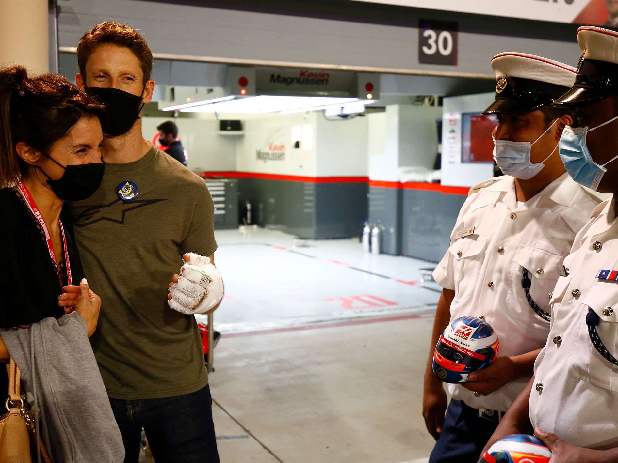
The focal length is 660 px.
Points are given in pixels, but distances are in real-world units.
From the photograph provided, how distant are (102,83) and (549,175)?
127 cm

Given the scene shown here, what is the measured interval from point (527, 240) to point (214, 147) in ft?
42.6

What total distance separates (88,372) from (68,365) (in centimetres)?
4

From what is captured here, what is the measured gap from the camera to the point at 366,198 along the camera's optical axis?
1215cm

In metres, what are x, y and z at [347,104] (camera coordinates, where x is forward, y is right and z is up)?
(8.69, 0.50, 1.66)

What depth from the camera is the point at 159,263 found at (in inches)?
71.8

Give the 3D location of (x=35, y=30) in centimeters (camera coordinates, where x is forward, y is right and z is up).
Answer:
(364, -147, 108)

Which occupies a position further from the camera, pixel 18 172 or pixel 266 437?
pixel 266 437

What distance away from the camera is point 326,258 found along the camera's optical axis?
32.3 feet

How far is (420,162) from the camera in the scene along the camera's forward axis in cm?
996

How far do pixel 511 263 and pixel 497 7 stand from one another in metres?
3.62

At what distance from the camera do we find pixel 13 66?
5.09 ft

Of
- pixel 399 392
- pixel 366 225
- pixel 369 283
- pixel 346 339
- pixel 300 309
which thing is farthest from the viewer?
pixel 366 225

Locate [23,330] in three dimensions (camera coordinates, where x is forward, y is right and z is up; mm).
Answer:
(1445, -616, -213)

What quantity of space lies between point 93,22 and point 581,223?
3292 mm

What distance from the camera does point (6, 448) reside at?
1361 millimetres

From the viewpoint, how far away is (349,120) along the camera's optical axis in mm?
11821

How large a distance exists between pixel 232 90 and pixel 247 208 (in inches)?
301

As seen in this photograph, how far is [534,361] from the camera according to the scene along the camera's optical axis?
160 centimetres

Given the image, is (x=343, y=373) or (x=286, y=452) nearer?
(x=286, y=452)

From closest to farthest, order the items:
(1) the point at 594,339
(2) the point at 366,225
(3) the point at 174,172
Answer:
1. (1) the point at 594,339
2. (3) the point at 174,172
3. (2) the point at 366,225

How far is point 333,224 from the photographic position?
39.6ft
